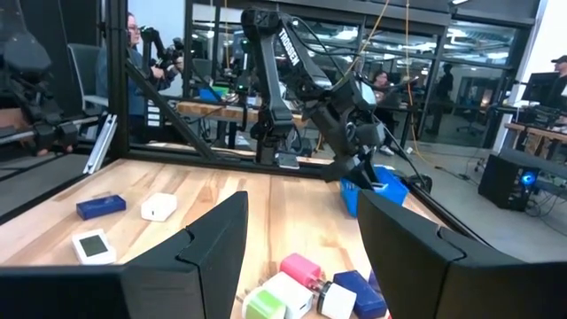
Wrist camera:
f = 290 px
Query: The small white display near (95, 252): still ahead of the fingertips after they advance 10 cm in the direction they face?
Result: yes
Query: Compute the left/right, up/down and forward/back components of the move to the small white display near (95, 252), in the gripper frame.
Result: 24.1 cm left / 17.7 cm down / 19.1 cm forward
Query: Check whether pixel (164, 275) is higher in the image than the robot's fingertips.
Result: no
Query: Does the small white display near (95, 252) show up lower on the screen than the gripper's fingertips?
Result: yes
